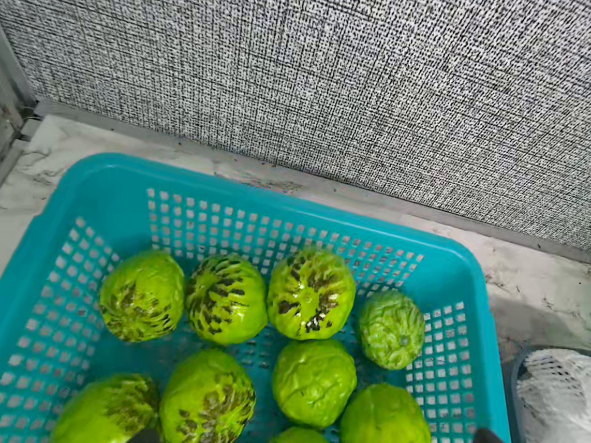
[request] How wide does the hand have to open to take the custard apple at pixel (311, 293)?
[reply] 7.0 cm
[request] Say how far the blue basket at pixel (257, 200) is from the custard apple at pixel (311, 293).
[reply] 8.4 cm
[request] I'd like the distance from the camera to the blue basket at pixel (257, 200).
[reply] 28.7 cm
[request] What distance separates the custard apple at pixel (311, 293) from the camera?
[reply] 27.7 cm
